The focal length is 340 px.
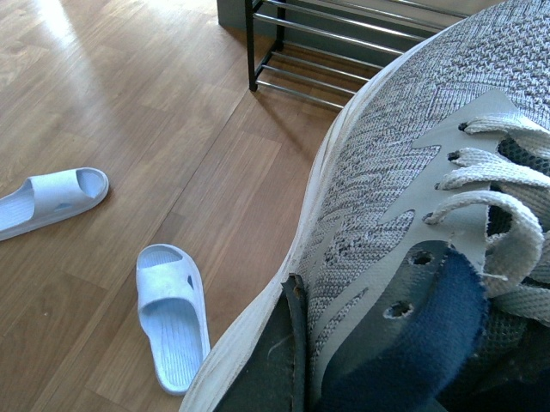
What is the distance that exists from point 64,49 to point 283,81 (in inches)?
23.99

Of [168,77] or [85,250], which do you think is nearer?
[85,250]

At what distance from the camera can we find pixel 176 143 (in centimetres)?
76.7

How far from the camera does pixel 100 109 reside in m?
0.824

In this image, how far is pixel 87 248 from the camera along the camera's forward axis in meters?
0.641

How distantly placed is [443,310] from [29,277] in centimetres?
73.7

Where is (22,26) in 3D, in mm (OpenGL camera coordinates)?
(-716, 525, -968)

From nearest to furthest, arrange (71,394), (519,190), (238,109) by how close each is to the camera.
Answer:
(519,190)
(71,394)
(238,109)

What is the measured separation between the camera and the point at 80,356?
1.817ft

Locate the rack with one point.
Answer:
(351, 40)

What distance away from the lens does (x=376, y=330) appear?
2.50 inches

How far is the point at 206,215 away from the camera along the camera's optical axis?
2.217ft

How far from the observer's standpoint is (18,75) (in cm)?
88.3

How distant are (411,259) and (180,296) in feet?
1.849

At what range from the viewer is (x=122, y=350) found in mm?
555

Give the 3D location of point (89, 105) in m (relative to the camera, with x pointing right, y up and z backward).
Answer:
(-0.452, 0.258, -0.832)

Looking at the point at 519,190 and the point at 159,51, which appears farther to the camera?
the point at 159,51

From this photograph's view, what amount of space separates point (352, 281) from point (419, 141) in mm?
53
